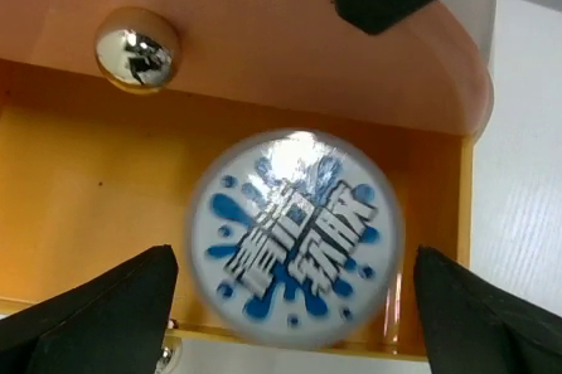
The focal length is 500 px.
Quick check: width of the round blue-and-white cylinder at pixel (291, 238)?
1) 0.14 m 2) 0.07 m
2

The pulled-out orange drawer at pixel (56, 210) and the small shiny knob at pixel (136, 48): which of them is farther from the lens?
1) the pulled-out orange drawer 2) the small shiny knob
1

